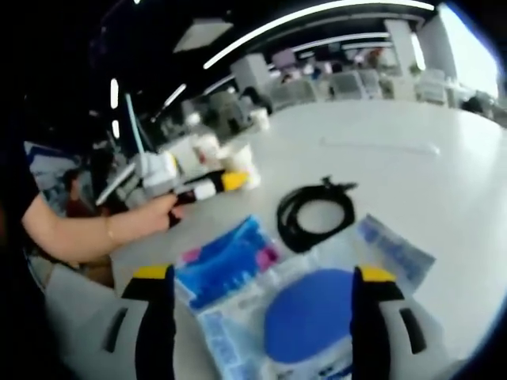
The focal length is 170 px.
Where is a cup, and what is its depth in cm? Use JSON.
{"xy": [234, 156], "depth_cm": 28.5}
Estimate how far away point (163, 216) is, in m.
0.26
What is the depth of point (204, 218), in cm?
30.6
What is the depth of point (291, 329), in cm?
10.4
